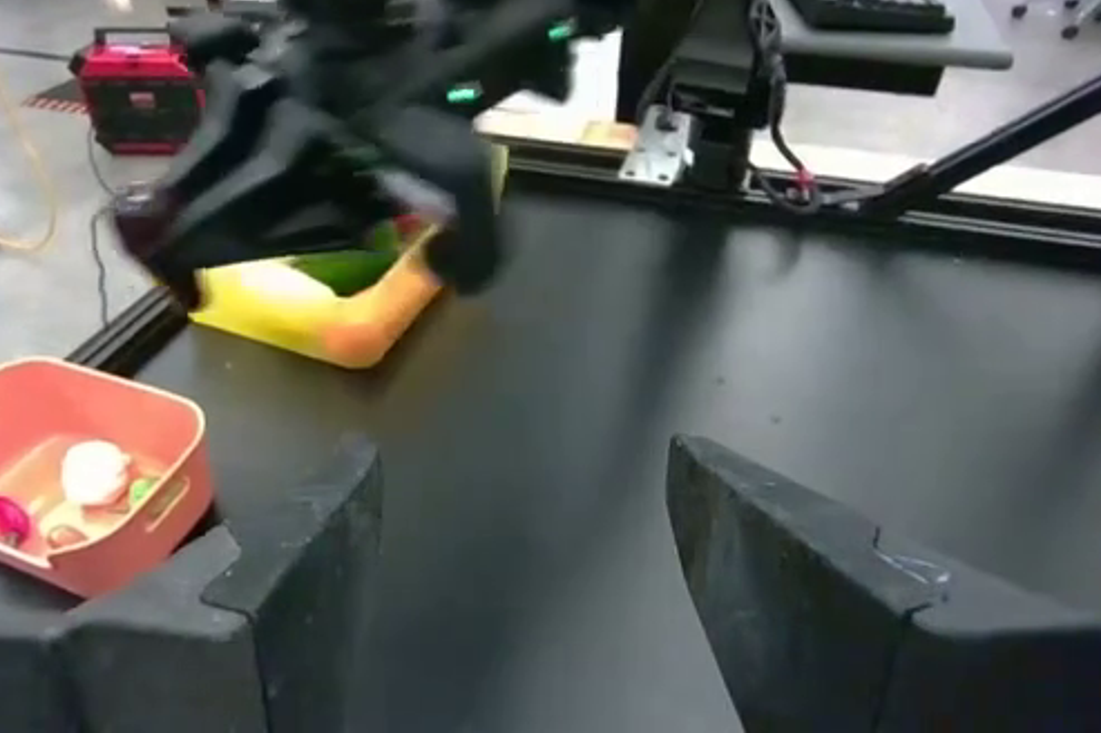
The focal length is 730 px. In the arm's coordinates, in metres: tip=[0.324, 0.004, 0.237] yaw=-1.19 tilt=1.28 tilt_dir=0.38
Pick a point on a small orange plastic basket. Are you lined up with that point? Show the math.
Small orange plastic basket: at (54, 477)
Spot straight below the gripper: below the image
Gap right in the image ~ -0.255 m
Gap up in the image ~ 0.217 m
Image right, in the arm's axes = (cos(yaw), sin(yaw)) = (cos(-1.19), sin(-1.19)) = (0.372, -0.928)
Image up, in the arm's axes = (-sin(yaw), cos(yaw)) = (0.928, 0.372)
Move = gap right * image right + gap up * image up = -0.255 * (0.372, -0.928) + 0.217 * (0.928, 0.372) = (0.107, 0.317) m
Goal = tip + move = (0.324, 0.004) + (0.107, 0.317) = (0.431, 0.321) m
Distance to move = sqrt(0.107**2 + 0.317**2) = 0.335 m
Lined up (within 0.02 m)? 0.335 >= 0.02, so no
